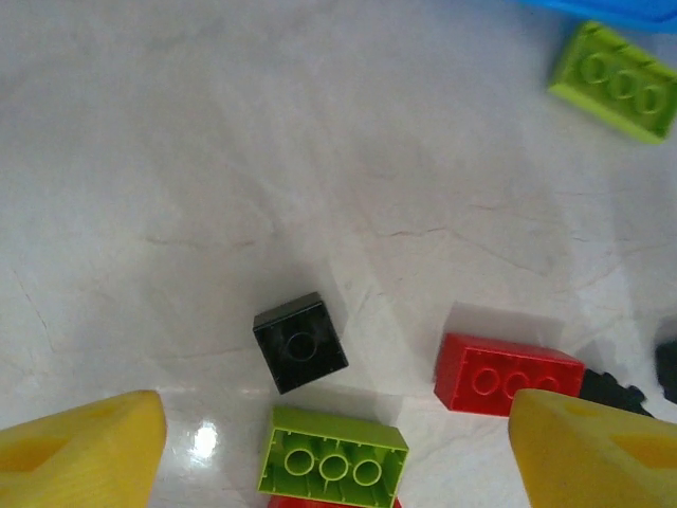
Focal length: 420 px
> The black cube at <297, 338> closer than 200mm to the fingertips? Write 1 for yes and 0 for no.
1
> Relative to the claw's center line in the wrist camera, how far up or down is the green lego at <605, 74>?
Up: 64mm.
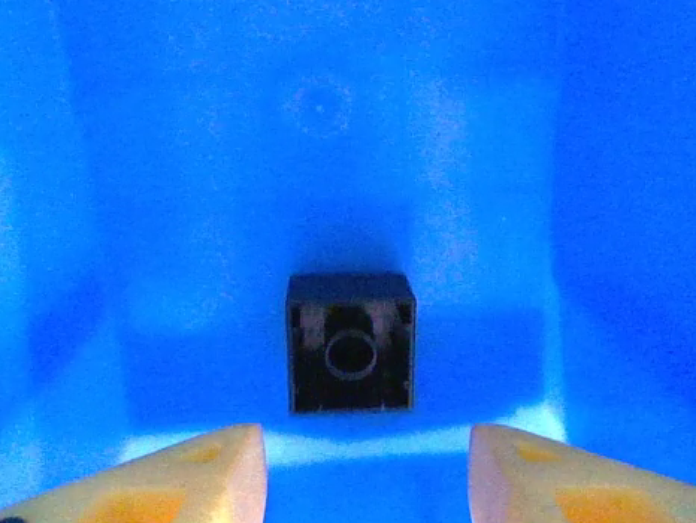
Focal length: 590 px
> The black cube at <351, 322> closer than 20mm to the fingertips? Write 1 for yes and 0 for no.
0
